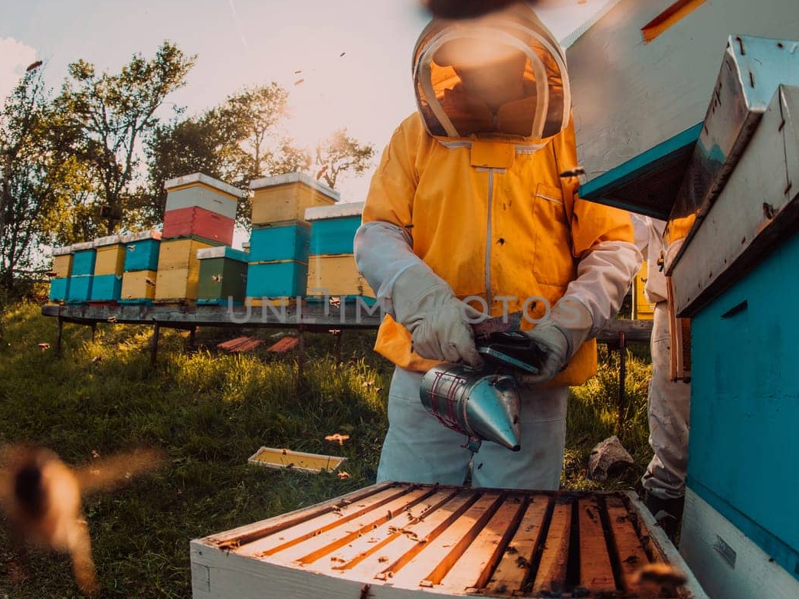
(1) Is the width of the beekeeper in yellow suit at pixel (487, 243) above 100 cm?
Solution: No.
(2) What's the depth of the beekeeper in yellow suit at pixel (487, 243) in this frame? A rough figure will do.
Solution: It's about 166 cm away.
